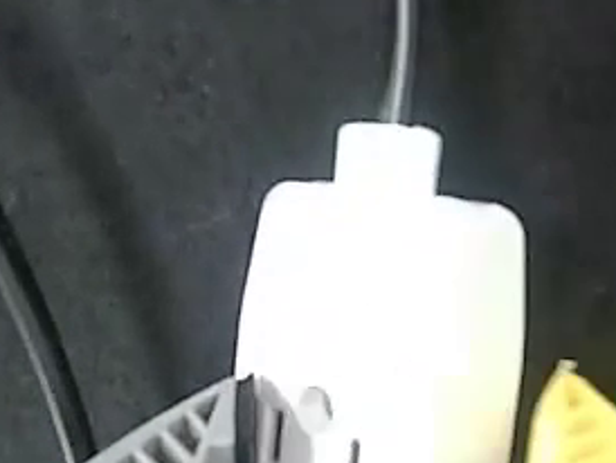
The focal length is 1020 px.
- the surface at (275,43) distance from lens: 12.4 centimeters.
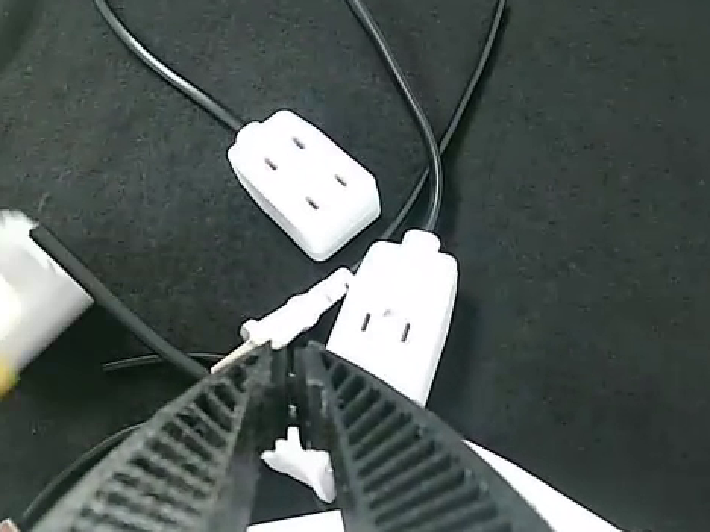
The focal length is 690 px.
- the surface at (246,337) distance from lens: 21.1 centimeters.
